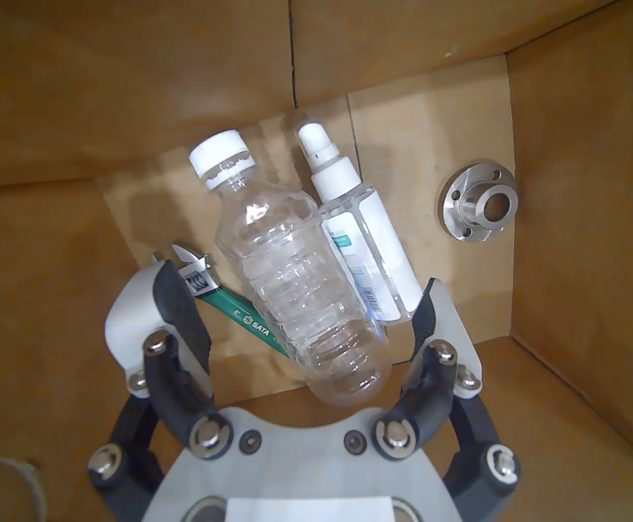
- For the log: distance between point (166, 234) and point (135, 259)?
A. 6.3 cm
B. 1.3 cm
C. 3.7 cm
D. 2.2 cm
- C
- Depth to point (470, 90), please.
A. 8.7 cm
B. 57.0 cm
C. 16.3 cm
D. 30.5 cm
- C
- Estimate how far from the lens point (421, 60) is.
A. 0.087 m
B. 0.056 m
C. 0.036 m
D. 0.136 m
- D
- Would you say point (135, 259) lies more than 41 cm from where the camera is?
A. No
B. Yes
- A
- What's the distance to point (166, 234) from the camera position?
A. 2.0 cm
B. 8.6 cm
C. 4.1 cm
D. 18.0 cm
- D
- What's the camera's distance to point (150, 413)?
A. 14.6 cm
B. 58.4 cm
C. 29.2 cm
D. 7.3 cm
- D
